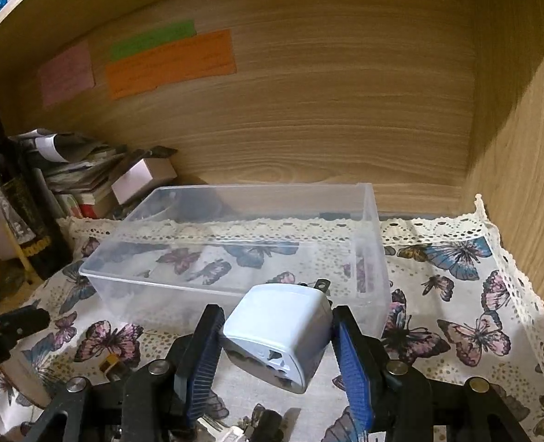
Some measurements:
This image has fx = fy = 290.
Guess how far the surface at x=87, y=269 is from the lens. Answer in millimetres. approx. 220 millimetres
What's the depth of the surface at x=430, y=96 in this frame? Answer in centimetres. approx. 30.1 centimetres
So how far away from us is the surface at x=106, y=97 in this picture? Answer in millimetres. approx. 370 millimetres
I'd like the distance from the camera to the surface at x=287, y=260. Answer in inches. approx. 12.3 inches
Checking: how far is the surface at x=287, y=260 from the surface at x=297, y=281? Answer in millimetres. approx. 36 millimetres
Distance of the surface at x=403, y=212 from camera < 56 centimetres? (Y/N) Y
